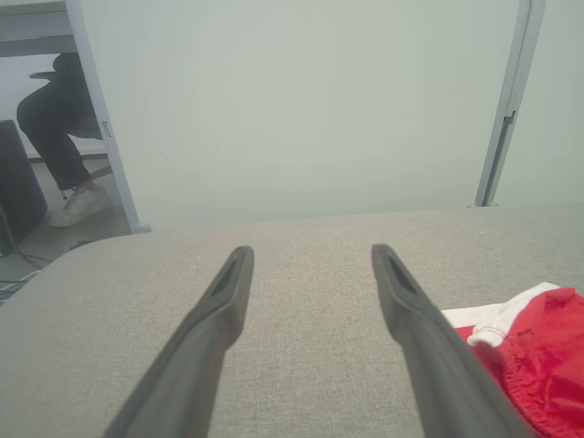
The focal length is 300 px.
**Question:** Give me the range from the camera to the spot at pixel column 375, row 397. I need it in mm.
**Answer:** 212

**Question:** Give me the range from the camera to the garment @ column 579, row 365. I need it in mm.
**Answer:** 177

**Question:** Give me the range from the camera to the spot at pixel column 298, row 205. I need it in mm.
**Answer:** 831

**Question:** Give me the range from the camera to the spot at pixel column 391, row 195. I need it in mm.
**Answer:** 831

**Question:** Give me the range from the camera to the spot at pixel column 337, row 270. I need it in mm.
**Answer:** 350

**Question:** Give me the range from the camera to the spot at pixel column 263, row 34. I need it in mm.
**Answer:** 662

